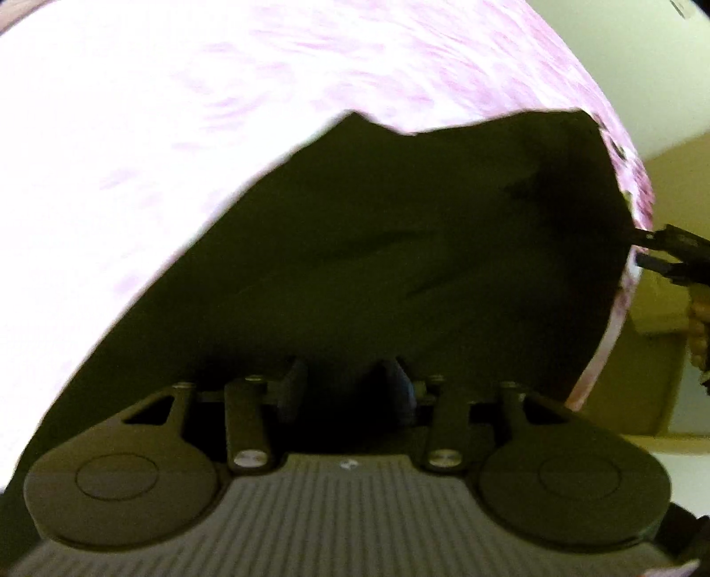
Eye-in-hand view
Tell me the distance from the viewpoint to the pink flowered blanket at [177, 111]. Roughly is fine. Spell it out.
Twenty centimetres
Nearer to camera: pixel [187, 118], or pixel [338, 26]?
Pixel [187, 118]
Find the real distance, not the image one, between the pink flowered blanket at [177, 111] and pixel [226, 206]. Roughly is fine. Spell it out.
Nine centimetres
